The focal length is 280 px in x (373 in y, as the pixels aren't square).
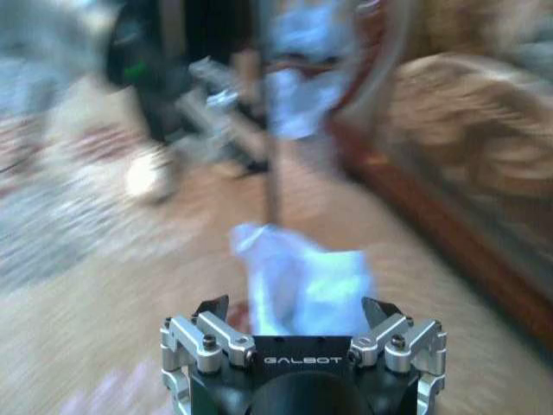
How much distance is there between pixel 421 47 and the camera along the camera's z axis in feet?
2.80
